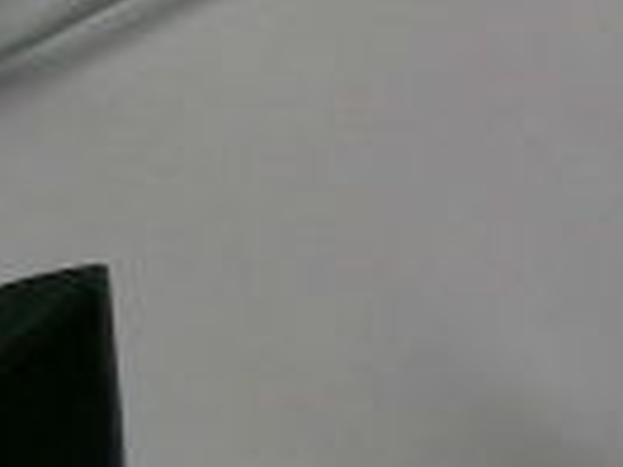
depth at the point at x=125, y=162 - 26.3 cm
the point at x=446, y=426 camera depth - 17.5 cm
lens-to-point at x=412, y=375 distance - 18.5 cm
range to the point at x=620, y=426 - 15.9 cm
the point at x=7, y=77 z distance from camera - 31.2 cm
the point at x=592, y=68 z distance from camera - 20.7 cm
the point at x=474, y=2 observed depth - 23.6 cm
